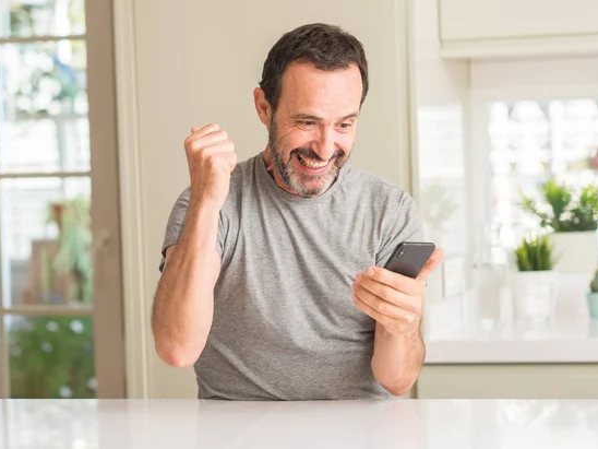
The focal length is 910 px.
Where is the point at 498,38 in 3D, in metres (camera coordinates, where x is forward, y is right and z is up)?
(2.43, 0.53, 0.49)

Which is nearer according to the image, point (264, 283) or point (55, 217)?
point (264, 283)

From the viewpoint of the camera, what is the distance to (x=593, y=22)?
7.93ft

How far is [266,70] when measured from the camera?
173 cm

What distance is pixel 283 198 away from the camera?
173 centimetres

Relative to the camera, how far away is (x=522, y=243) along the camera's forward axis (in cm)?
274

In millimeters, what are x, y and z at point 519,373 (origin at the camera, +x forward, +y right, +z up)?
(2152, 521, -350)

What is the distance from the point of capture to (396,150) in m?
2.31

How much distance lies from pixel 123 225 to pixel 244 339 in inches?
36.4

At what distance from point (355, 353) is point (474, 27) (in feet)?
3.77

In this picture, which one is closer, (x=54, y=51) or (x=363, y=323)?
(x=363, y=323)

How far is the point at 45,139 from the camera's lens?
2.74 meters

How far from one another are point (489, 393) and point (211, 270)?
92cm

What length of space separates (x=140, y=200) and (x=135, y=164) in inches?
3.8

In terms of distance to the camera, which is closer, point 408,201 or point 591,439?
point 591,439

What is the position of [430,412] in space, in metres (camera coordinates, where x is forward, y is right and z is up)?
(1.33, 0.19, -0.27)

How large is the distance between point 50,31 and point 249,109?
28.5 inches

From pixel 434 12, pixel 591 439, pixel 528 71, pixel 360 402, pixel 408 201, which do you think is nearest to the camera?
pixel 591 439

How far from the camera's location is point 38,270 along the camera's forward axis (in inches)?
109

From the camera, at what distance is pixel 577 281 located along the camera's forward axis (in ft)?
9.11

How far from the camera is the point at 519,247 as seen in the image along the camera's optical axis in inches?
105

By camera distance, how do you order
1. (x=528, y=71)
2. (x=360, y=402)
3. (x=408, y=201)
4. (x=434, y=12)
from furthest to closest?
(x=528, y=71)
(x=434, y=12)
(x=408, y=201)
(x=360, y=402)

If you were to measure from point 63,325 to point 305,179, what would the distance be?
4.30 ft
